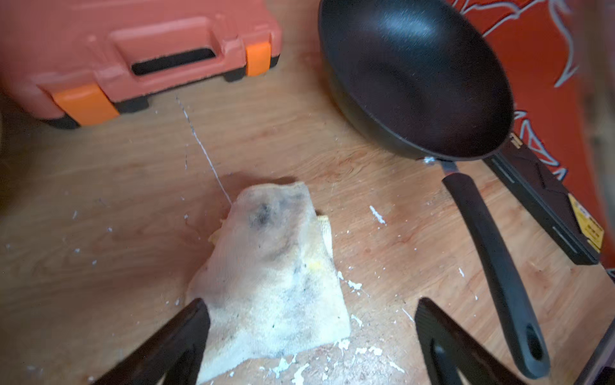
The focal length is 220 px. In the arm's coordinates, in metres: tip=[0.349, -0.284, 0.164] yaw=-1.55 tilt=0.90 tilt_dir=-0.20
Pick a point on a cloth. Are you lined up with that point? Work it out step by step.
Cloth: at (266, 284)
Spot straight below the gripper: (278, 295)
Error right in the picture ~ -0.013 m
Error up in the picture ~ 0.009 m
Picture right, in the arm's axes = (cos(yaw), sin(yaw)) = (cos(-1.55), sin(-1.55)) = (0.021, -1.000)
Picture up, in the arm's axes = (-sin(yaw), cos(yaw)) = (1.000, 0.021)
Move = error right * picture right + error up * picture up = -0.013 * (0.021, -1.000) + 0.009 * (1.000, 0.021) = (0.009, 0.013) m
Goal = tip + move = (0.349, -0.284) + (0.009, 0.013) = (0.358, -0.271) m
Distance to move = sqrt(0.009**2 + 0.013**2) = 0.016 m
Lined up (within 0.02 m)? 0.016 < 0.02, so yes
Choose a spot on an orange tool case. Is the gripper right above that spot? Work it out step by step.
Orange tool case: at (88, 55)
Spot straight below the gripper: (278, 295)
Error right in the picture ~ -0.188 m
Error up in the picture ~ 0.188 m
Picture right, in the arm's axes = (cos(yaw), sin(yaw)) = (cos(-1.55), sin(-1.55)) = (0.021, -1.000)
Picture up, in the arm's axes = (-sin(yaw), cos(yaw)) = (1.000, 0.021)
Move = error right * picture right + error up * picture up = -0.188 * (0.021, -1.000) + 0.188 * (1.000, 0.021) = (0.184, 0.192) m
Goal = tip + move = (0.349, -0.284) + (0.184, 0.192) = (0.533, -0.092) m
Distance to move = sqrt(0.184**2 + 0.192**2) = 0.266 m
Lined up (within 0.02 m)? 0.266 >= 0.02, so no
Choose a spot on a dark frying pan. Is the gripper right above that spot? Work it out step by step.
Dark frying pan: at (415, 72)
Spot straight below the gripper: (278, 295)
Error right in the picture ~ 0.228 m
Error up in the picture ~ 0.336 m
Picture right, in the arm's axes = (cos(yaw), sin(yaw)) = (cos(-1.55), sin(-1.55)) = (0.021, -1.000)
Picture up, in the arm's axes = (-sin(yaw), cos(yaw)) = (1.000, 0.021)
Move = error right * picture right + error up * picture up = 0.228 * (0.021, -1.000) + 0.336 * (1.000, 0.021) = (0.341, -0.221) m
Goal = tip + move = (0.349, -0.284) + (0.341, -0.221) = (0.690, -0.505) m
Distance to move = sqrt(0.341**2 + (-0.221)**2) = 0.406 m
Lined up (within 0.02 m)? 0.406 >= 0.02, so no
